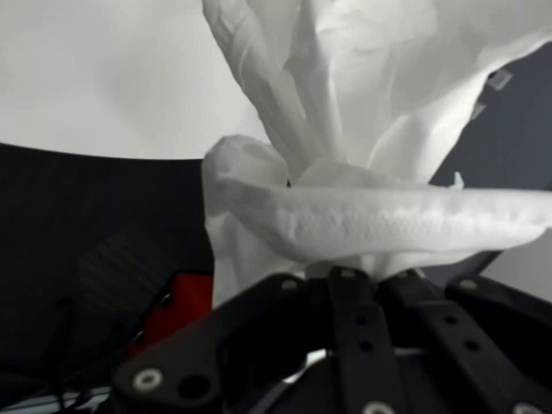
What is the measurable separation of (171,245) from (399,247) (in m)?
1.980

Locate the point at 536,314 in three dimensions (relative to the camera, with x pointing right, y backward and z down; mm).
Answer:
(65, -106, 27)

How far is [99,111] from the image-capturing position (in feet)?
1.774

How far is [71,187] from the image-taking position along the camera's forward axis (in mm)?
1529

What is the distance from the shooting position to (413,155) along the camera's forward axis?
5.38 inches

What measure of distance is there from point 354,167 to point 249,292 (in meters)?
0.051

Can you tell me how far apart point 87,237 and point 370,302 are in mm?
1794

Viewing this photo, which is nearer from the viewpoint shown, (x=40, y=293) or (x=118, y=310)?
(x=40, y=293)

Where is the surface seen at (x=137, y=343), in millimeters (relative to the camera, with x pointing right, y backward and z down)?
(-748, -2257, 736)

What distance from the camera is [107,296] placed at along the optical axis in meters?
2.015

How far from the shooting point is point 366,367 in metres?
0.081

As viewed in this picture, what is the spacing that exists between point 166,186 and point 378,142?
5.592ft

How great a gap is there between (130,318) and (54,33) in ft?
6.580

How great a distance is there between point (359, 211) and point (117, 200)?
1.691 m

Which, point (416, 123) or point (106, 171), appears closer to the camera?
point (416, 123)

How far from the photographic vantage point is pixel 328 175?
136 millimetres

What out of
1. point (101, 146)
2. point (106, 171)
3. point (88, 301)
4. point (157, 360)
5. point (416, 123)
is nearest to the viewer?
point (157, 360)

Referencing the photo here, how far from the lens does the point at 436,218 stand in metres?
0.120

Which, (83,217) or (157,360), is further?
(83,217)

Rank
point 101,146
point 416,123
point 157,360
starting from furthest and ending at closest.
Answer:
point 101,146, point 416,123, point 157,360

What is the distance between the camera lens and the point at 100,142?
0.570 metres

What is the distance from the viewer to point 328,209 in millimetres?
122

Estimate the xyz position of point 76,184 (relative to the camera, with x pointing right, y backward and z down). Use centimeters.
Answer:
(-73.1, -153.4, -8.1)
